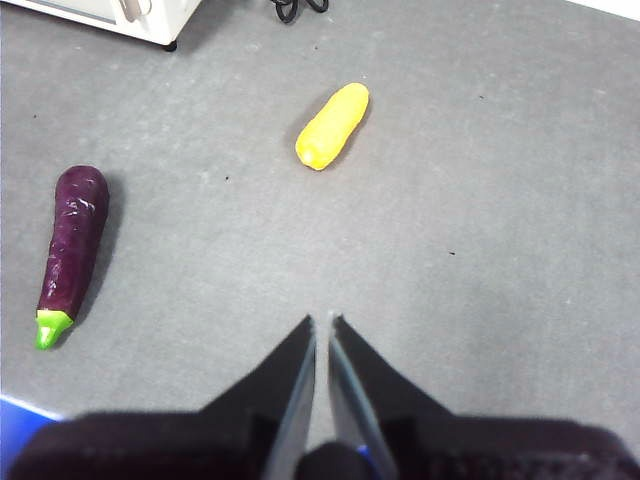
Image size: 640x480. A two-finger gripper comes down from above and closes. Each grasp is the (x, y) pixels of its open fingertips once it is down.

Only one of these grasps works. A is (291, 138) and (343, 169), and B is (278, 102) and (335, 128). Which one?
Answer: A

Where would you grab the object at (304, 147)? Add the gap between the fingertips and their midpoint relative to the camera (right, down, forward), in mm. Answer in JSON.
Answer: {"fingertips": [[302, 120], [362, 148]], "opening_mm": 76, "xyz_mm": [5, -118, 509]}

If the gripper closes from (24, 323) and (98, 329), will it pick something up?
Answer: No

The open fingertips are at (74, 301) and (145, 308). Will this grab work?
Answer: No

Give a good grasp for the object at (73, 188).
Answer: [[45, 251], [113, 249]]

